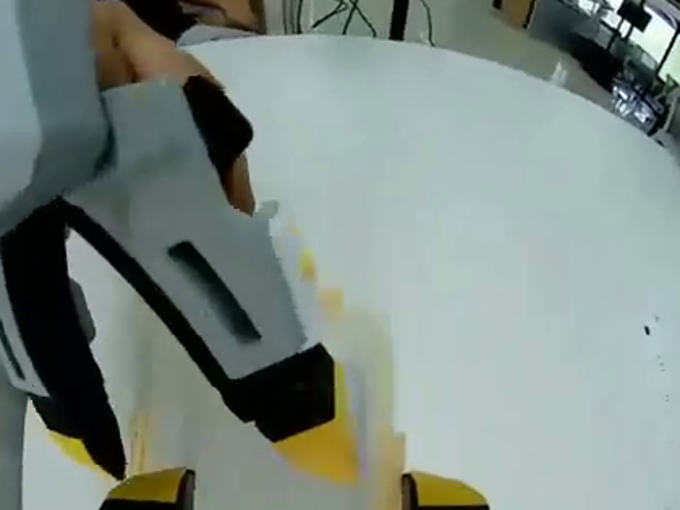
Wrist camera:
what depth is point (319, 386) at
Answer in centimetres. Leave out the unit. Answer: 8.1
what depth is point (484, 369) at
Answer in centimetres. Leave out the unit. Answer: 21.7
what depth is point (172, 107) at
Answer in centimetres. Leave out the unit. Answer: 5.2
